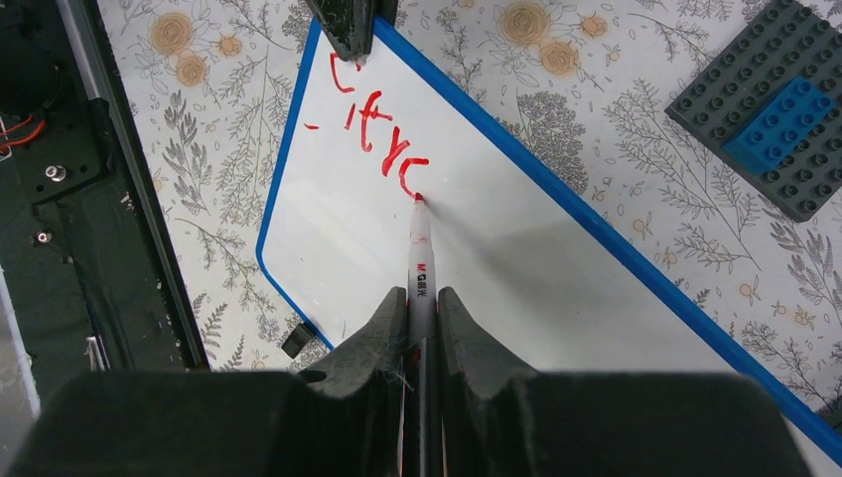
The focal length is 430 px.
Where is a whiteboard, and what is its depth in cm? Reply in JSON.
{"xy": [556, 285], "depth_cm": 16.4}
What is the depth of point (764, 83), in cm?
31.8
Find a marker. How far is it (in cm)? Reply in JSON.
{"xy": [422, 411], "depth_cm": 10.4}
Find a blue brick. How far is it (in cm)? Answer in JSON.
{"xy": [799, 106], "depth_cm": 29.6}
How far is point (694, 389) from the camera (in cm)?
3.3
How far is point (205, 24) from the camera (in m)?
0.37
